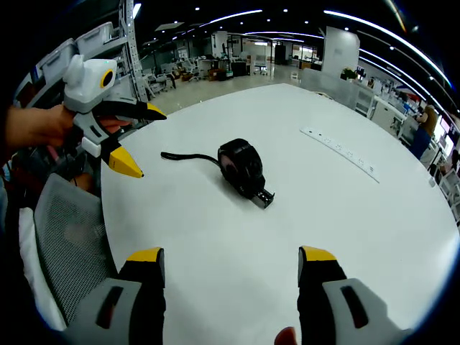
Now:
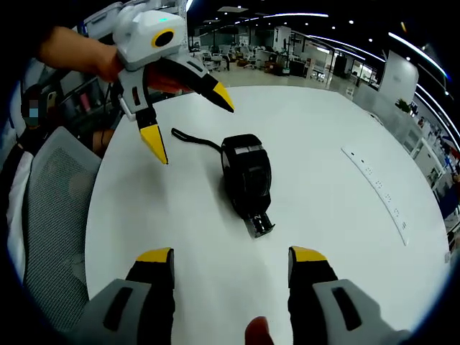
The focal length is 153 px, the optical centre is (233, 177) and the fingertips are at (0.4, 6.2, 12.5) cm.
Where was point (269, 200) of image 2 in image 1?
[264, 180]
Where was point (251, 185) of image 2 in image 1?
[253, 171]
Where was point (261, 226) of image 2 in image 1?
[265, 198]
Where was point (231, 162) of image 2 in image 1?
[233, 160]
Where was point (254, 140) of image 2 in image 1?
[243, 141]
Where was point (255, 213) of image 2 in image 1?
[257, 191]
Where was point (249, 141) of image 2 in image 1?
[241, 143]
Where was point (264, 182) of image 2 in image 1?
[258, 167]
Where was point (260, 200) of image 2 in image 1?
[258, 182]
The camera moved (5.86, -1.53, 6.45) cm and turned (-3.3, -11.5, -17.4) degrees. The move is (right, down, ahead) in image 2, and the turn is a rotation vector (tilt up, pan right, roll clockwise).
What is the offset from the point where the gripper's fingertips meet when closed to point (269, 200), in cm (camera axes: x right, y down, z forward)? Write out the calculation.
In image 1: (264, 180)
Lens distortion: small
Corrected for the turn = (264, 180) rotated by (3.3, 11.5, 17.4) degrees = (296, 186)
Parallax in x = 296 - 269 = 27 px
Pixels from centre = 296 - 233 = 63 px
Depth = (focal length * move right - pixels from centre * move ahead) / parallax = (153 * 5.86 - 63 * 6.45) / 27 = (896.58 - 406.35) / 27 = 490.23 / 27 = 18.2 cm
Right of the camera: about 4.4 cm
Down from the camera: about 2.9 cm
From the fingertips = (right, down, depth) - fingertips = (4.4, 2.9, 18.2) - (0.4, 6.2, 12.5) = (4.0, -3.3, 5.7) cm
Between the fingers? no
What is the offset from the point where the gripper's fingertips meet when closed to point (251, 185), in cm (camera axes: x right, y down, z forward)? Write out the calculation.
In image 1: (253, 171)
Lens distortion: small
Corrected for the turn = (253, 171) rotated by (3.3, 11.5, 17.4) degrees = (287, 173)
Parallax in x = 287 - 251 = 36 px
Pixels from centre = 287 - 233 = 54 px
Depth = (focal length * move right - pixels from centre * move ahead) / parallax = (153 * 5.86 - 54 * 6.45) / 36 = (896.58 - 348.3) / 36 = 548.28 / 36 = 15.2 cm
Right of the camera = (x - centre x) * depth / focal length = (251 - 233) * 15.2 / 153 = 1.8 cm
Down from the camera = (y - centre y) * depth / focal length = (185 - 177) * 15.2 / 153 = 0.8 cm
From the fingertips = (right, down, depth) - fingertips = (1.8, 0.8, 15.2) - (0.4, 6.2, 12.5) = (1.4, -5.4, 2.7) cm
Between the fingers? no
